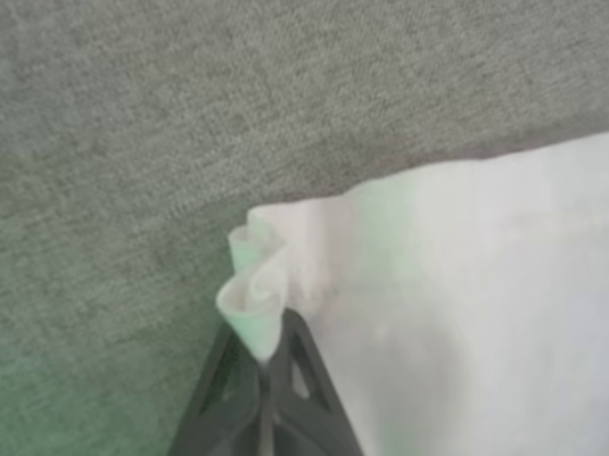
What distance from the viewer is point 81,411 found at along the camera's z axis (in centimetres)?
9.6

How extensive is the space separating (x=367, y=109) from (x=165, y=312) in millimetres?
61

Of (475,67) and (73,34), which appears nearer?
(73,34)

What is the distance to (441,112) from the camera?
13.1cm

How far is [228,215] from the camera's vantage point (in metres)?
0.109

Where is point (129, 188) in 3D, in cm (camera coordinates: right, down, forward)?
(-3.3, -0.7, 10.3)

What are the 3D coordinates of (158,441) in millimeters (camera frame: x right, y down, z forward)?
(-26, 39, 99)

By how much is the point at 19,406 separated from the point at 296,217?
2.34 inches

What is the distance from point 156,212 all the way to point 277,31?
4.7 centimetres

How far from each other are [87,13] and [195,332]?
0.064 m

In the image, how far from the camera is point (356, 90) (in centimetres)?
12.3

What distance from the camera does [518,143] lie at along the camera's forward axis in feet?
0.452

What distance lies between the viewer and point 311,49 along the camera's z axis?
121 millimetres

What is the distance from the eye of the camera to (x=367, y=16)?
127 millimetres

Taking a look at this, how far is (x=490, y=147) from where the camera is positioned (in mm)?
134

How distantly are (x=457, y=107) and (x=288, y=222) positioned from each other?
0.174 ft

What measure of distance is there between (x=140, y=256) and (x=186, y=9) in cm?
5.1

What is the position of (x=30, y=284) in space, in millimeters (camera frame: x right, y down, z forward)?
(-48, 10, 95)

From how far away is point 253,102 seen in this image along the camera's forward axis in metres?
0.114
